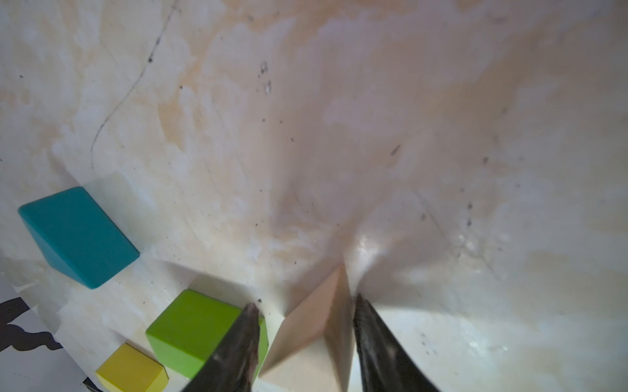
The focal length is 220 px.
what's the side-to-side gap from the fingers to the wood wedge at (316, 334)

0.003 meters to the right

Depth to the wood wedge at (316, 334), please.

0.078 meters

